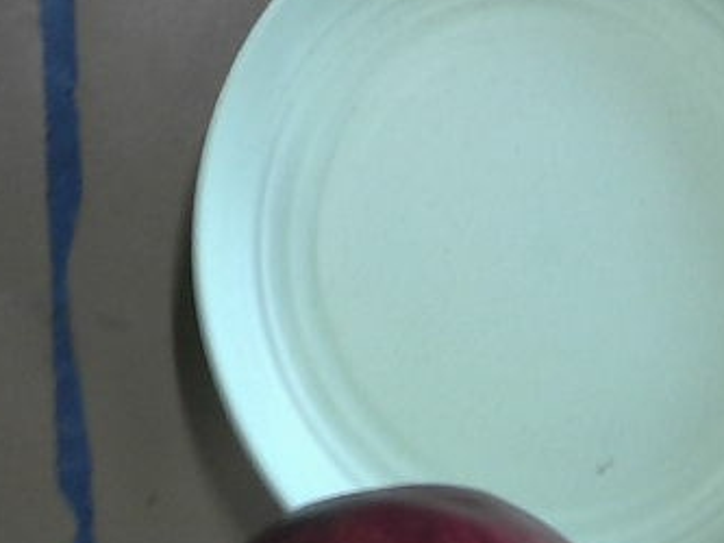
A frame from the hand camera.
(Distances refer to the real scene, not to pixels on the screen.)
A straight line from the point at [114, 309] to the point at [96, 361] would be 1.6 centimetres long.
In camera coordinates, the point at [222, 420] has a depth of 29.7 centimetres.
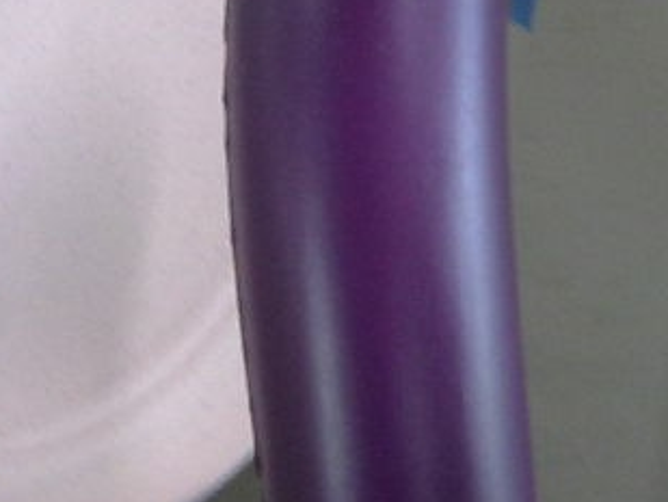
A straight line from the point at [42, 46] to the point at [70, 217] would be 4.8 centimetres long.
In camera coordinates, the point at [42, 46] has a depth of 27.3 centimetres.
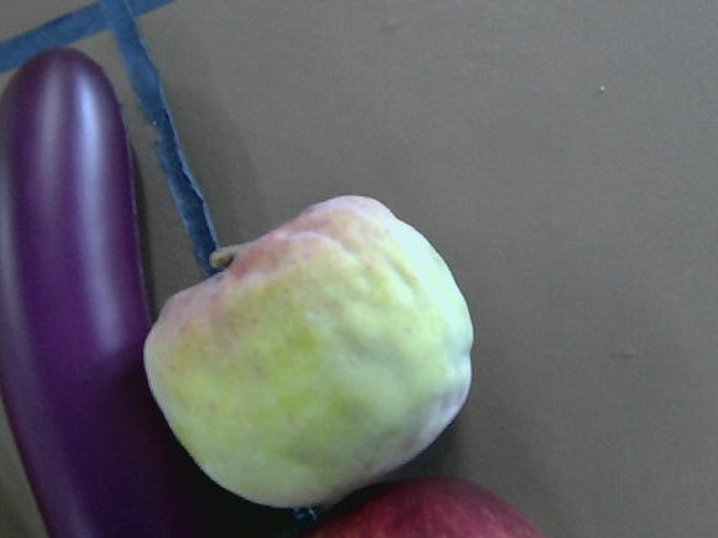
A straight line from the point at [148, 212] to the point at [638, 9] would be 16.8 centimetres long.
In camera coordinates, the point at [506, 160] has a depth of 21.1 centimetres.
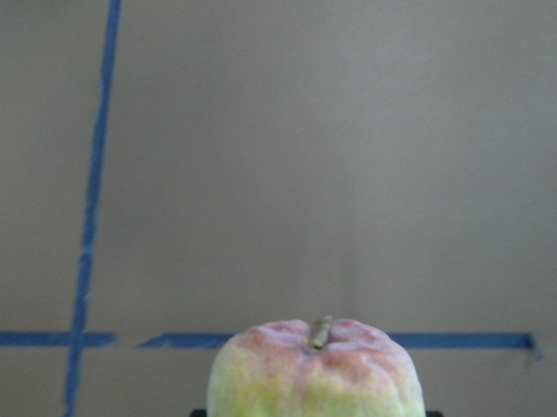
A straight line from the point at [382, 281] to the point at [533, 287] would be 10.2 centimetres long.
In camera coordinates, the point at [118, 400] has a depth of 26.7 centimetres.
